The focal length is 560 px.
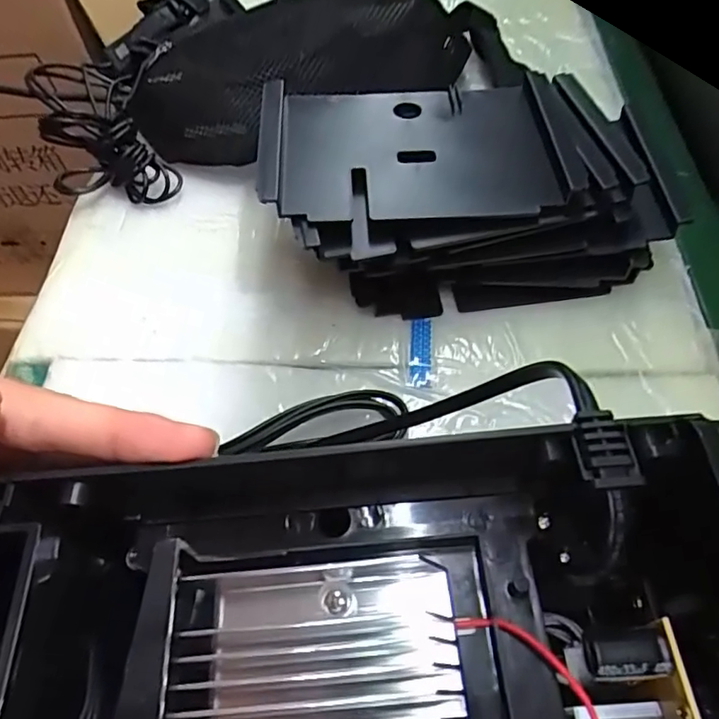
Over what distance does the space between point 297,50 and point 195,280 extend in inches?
8.75

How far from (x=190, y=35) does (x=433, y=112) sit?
0.220m

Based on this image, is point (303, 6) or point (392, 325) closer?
point (392, 325)

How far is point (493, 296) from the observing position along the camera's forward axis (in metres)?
0.341

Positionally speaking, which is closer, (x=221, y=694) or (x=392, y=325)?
(x=221, y=694)

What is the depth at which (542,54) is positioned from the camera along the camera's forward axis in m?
0.502

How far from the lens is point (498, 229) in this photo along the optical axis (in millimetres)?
317

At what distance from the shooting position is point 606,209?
32.2 cm

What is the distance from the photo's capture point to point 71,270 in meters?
0.402

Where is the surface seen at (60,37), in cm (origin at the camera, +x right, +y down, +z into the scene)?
(-27.5, -29.7, 51.6)

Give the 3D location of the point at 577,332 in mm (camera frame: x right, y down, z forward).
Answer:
(132, -17, 341)

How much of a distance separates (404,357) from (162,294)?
16.7 centimetres

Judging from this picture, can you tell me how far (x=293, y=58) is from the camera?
1.552 ft

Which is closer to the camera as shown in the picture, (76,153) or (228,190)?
(228,190)

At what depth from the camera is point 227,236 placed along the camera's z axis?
1.314 ft

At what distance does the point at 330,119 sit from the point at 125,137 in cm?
17.0

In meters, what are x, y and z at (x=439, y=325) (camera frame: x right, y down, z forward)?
(0.050, -0.021, 0.348)

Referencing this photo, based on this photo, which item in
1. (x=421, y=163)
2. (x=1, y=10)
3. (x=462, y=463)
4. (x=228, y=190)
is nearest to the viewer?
(x=462, y=463)

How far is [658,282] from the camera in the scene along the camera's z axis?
13.78 inches

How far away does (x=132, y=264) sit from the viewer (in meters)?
0.394

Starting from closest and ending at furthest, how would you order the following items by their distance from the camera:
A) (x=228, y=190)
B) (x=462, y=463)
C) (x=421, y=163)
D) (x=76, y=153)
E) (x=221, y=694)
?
1. (x=221, y=694)
2. (x=462, y=463)
3. (x=421, y=163)
4. (x=228, y=190)
5. (x=76, y=153)

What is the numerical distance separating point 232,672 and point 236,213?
335mm

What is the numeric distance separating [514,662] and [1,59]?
652mm
